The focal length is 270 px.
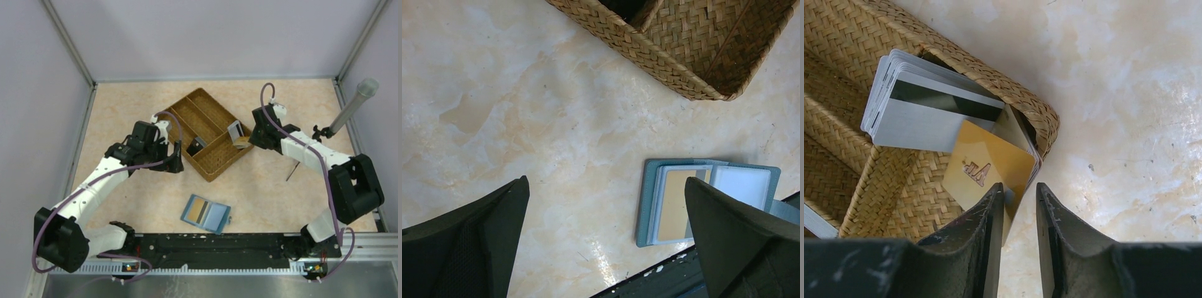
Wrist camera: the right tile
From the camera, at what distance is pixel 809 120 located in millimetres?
301

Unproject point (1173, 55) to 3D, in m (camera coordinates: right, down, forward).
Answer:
(0.117, -0.064, 0.174)

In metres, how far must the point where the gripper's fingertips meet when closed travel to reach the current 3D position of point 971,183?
0.039

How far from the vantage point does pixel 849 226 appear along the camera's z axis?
0.231 m

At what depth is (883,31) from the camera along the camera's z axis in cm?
24.9

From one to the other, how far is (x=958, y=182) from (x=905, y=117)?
0.054 m

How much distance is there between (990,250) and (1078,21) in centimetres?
17.4

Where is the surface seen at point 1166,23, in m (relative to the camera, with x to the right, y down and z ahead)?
(0.111, -0.086, 0.172)

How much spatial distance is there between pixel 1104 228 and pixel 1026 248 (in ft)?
0.238

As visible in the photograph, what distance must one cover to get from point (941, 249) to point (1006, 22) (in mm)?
192

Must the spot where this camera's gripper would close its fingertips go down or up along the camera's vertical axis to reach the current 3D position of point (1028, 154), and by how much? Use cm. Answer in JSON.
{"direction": "up", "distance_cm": 1.9}

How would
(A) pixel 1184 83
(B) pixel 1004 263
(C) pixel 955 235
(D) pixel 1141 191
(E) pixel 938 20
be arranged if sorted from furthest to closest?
(B) pixel 1004 263, (E) pixel 938 20, (D) pixel 1141 191, (A) pixel 1184 83, (C) pixel 955 235

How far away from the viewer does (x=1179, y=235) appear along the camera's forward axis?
19.4 cm

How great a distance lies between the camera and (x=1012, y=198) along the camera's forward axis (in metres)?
0.151

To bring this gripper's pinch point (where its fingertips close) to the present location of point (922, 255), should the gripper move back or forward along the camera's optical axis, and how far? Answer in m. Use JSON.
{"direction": "back", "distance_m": 0.108}

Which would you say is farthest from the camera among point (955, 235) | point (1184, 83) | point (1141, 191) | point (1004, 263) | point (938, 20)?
point (1004, 263)

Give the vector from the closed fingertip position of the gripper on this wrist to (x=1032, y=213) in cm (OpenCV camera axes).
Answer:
(1.6, 3.5, 8.7)

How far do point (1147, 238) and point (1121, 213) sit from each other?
30mm

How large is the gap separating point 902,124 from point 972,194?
66mm

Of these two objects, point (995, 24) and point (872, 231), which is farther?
point (872, 231)

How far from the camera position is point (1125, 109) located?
0.191m

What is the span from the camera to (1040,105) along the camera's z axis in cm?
18.6

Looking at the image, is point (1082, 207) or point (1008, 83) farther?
point (1082, 207)

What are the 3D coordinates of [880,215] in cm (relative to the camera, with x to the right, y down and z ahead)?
(-11.5, 6.3, 26.3)

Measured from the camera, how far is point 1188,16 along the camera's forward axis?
0.166m

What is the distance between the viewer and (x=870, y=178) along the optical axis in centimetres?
21.8
